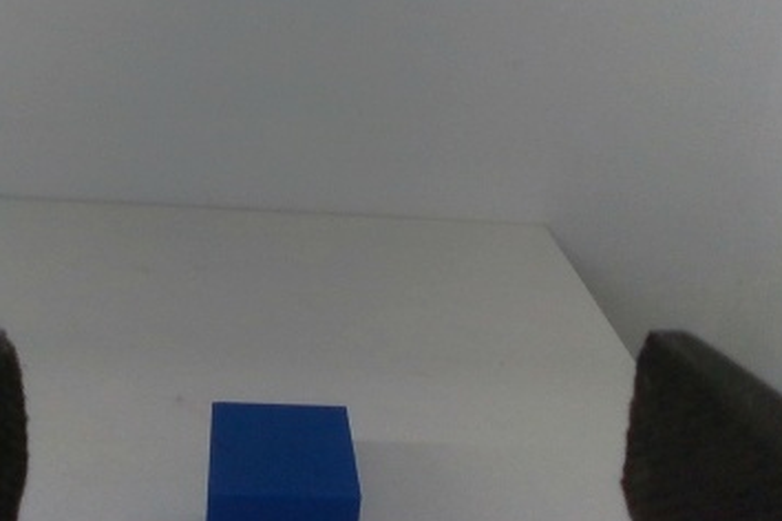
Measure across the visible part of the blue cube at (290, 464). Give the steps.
Real size: about 5.0 cm
Opposite edges: (208, 464), (356, 464)
Size in pixels = 356 - 208 = 148 px
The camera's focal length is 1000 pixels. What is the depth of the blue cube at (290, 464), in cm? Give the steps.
Distance from the camera = focal length * real size / size in pixels = 1000 * 5.0 / 148 = 33.8 cm
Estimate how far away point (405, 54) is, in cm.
64.8
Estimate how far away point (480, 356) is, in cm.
51.2
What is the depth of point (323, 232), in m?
0.649
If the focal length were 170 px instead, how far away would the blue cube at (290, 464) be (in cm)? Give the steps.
Distance from the camera = focal length * real size / size in pixels = 170 * 5.0 / 148 = 5.7 cm
